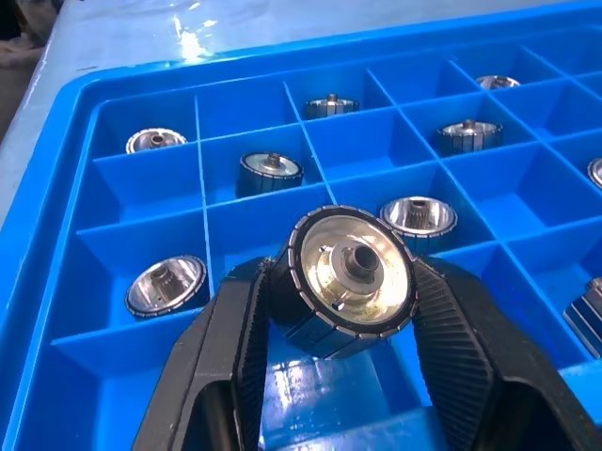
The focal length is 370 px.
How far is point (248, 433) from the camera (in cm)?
6.4
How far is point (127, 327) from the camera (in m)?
0.11
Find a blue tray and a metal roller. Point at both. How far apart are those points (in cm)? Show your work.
Blue tray: at (99, 211), depth ≈ 15.8 cm
Metal roller: at (343, 286), depth ≈ 8.5 cm
Gap in the image plane ≈ 9.6 cm
Depth gap = 15.8 − 8.5 = 7.3 cm
Total distance = √(gap in the image plane² + depth gap²) = √(9.6² + 7.3²) = 12.1 cm
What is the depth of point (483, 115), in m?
0.20
